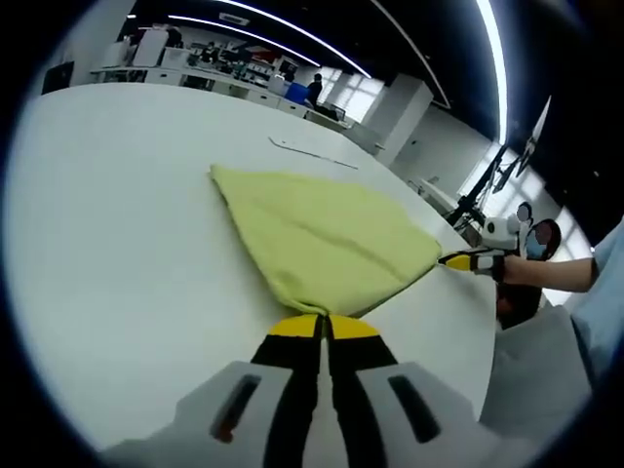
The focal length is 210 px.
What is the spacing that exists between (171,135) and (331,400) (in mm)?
380

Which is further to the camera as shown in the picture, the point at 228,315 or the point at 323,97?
the point at 323,97

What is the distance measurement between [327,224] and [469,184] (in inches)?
196.85

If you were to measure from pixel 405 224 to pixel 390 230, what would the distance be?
0.258ft

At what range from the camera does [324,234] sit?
0.207 m

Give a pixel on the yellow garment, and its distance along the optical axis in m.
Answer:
(322, 239), 0.201 m

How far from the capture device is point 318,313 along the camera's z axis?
121mm

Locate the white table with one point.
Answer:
[117,224]

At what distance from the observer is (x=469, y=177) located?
373.8 centimetres

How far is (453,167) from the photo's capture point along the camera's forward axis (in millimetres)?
3980

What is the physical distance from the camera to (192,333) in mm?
88

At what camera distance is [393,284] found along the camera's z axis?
0.210 meters

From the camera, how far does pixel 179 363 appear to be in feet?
0.232

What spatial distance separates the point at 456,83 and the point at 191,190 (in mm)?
4730

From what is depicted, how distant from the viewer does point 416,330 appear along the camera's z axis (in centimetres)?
17.7

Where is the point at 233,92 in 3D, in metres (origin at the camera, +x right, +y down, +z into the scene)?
(-1.166, -1.819, 2.105)

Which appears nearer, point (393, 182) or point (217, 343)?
point (217, 343)

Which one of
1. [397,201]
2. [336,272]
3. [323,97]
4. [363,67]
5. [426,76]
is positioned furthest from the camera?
[323,97]

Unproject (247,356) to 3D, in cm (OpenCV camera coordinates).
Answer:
(-4.2, 7.3, 9.6)
